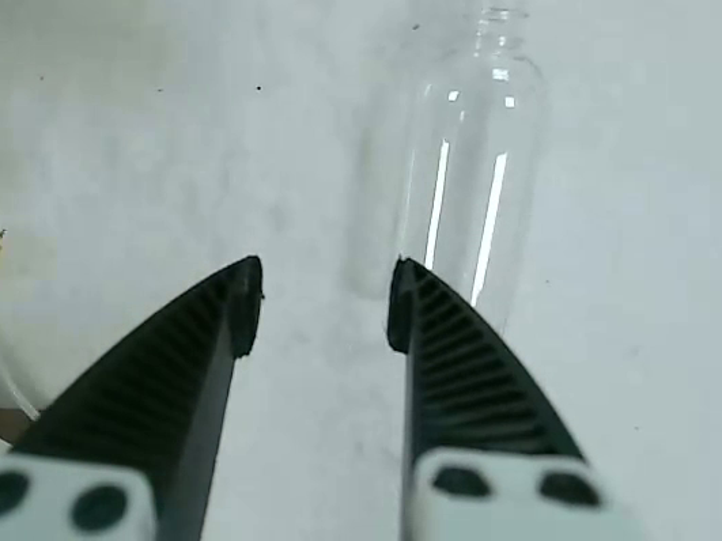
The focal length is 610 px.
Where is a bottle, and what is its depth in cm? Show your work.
Position in the image: (479, 113)
Edges: (409, 151), (535, 174)
Size in the image = √((535 - 409)² + (174 - 151)²) = 128 px
Actual size ≈ 4.7 cm
Distance from the camera = focal length × actual size / size in the image = 610 × 4.7 / 128 = 22.4 cm
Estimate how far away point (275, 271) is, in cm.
22.2
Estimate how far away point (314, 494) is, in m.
0.253
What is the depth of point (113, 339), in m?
0.223
